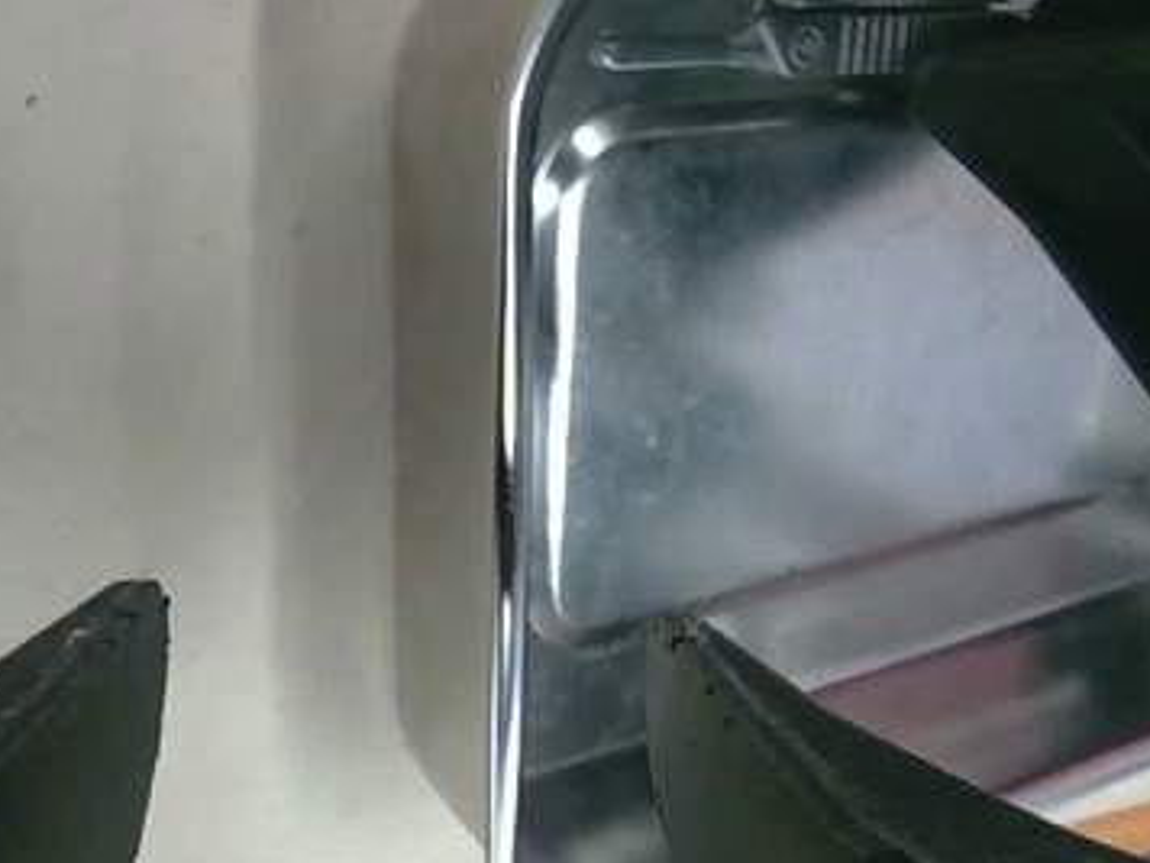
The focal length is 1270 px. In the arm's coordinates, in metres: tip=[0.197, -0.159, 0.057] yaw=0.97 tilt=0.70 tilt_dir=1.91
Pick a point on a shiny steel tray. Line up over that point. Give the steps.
Shiny steel tray: at (744, 366)
Where the gripper would land: (266, 505)
Offset right in the image ≈ 0.088 m
Offset up in the image ≈ 0.014 m
Image right, in the arm's axes = (cos(yaw), sin(yaw)) = (cos(0.97), sin(0.97)) = (0.565, 0.825)
Image up, in the arm's axes = (-sin(yaw), cos(yaw)) = (-0.825, 0.565)
Move = offset right * image right + offset up * image up = 0.088 * (0.565, 0.825) + 0.014 * (-0.825, 0.565) = (0.038, 0.081) m
Target = tip + move = (0.197, -0.159) + (0.038, 0.081) = (0.235, -0.078) m
Length of the move = sqrt(0.038^2 + 0.081^2) = 0.089 m
Lined up before the move (within 0.02 m)? 0.089 >= 0.02, so no
